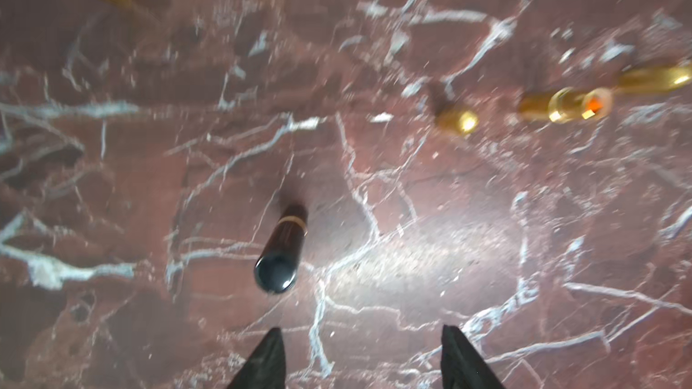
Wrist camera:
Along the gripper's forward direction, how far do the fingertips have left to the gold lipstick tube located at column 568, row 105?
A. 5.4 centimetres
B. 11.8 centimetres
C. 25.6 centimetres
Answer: B
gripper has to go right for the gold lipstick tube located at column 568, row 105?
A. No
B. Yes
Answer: B
